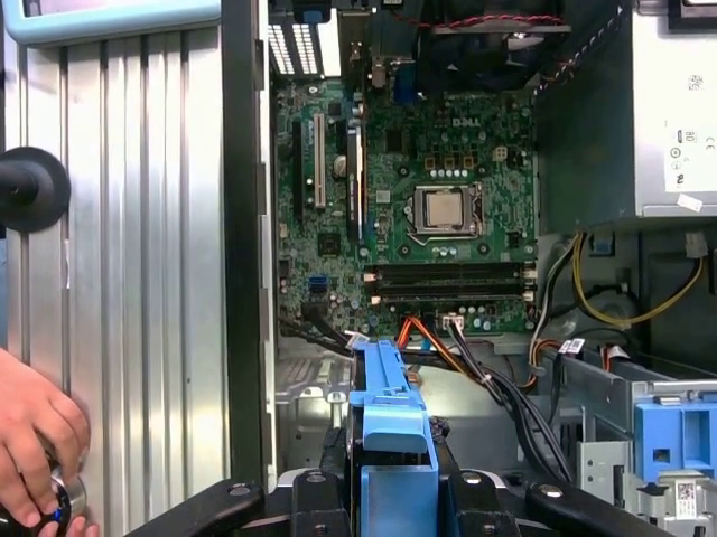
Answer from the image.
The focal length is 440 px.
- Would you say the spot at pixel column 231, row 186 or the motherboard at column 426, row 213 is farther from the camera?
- The motherboard at column 426, row 213
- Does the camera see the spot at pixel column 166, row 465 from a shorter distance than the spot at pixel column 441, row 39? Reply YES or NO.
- NO
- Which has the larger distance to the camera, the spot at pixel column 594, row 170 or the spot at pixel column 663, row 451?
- The spot at pixel column 594, row 170
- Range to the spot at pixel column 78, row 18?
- 15.9 inches
